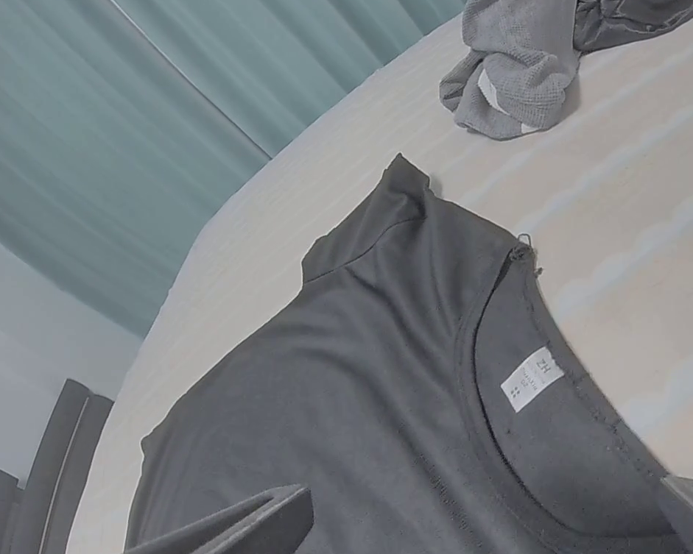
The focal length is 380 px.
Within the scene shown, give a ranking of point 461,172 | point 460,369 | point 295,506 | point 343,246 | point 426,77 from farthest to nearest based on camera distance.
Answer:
point 426,77, point 343,246, point 461,172, point 460,369, point 295,506

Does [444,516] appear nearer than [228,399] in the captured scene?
Yes

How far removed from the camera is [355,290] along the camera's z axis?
33.8cm

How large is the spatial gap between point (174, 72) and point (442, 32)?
1096 millimetres

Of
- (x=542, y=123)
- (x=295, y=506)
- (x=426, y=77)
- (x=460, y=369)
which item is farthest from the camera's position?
(x=426, y=77)

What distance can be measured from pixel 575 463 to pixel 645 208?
151mm

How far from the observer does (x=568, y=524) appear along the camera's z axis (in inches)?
4.57

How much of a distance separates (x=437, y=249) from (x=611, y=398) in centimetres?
17.0

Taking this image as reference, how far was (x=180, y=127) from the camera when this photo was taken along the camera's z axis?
1.608 meters

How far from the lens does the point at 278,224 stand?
691 millimetres

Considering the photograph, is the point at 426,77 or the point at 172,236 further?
the point at 172,236

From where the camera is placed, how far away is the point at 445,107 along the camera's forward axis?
44.8cm

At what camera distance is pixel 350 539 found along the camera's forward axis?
0.191m

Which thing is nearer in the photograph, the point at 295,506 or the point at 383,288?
the point at 295,506

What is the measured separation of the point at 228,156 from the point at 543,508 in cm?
178.3

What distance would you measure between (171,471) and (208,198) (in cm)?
157.7

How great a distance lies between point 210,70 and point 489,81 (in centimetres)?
145.0

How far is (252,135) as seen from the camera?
1.622 m

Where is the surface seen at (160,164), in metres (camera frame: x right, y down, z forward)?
(-0.860, -0.500, 1.726)

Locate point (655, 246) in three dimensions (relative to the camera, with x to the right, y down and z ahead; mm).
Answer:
(159, -19, 156)

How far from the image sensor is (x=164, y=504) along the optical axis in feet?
1.319

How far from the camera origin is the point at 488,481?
0.154 metres

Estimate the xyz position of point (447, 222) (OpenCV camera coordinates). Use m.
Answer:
(0.077, -0.043, 0.290)
